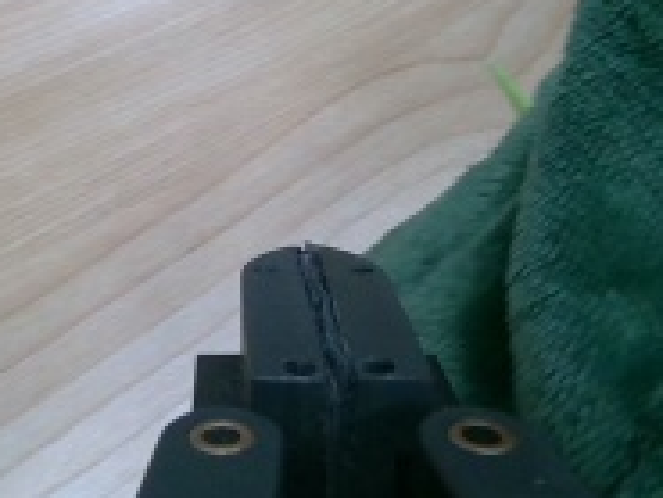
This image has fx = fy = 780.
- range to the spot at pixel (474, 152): 0.21 metres
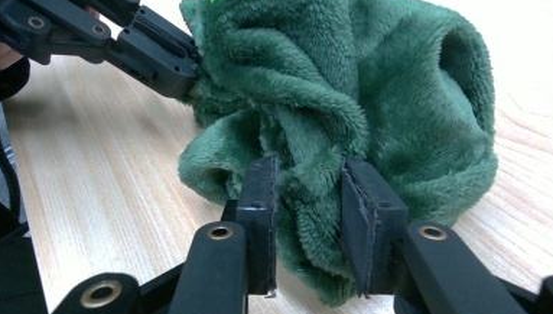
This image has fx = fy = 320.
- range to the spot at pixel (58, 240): 0.17 metres
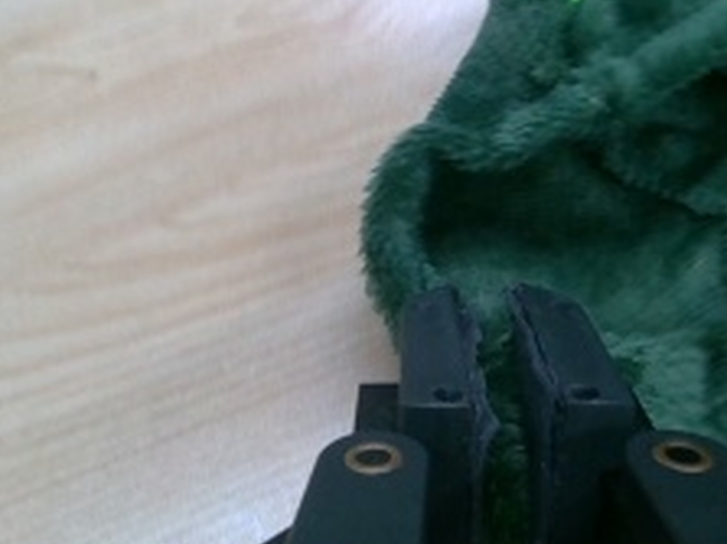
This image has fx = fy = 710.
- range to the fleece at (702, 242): 0.13 metres
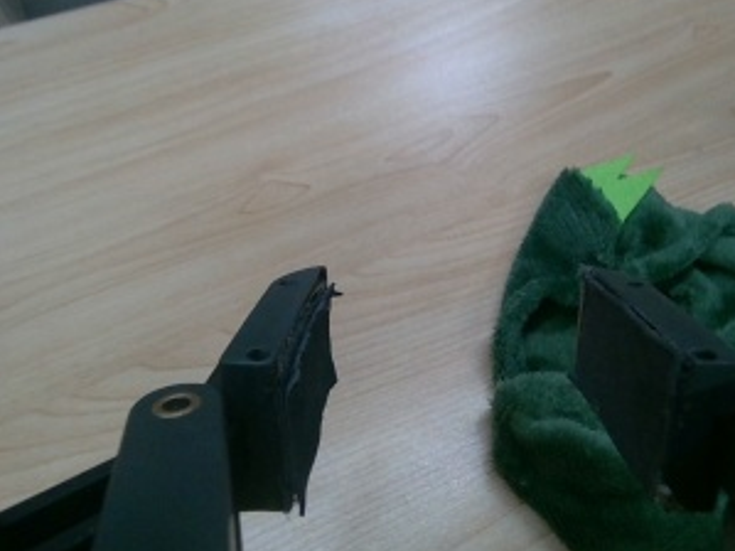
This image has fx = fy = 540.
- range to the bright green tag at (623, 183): 0.20 metres
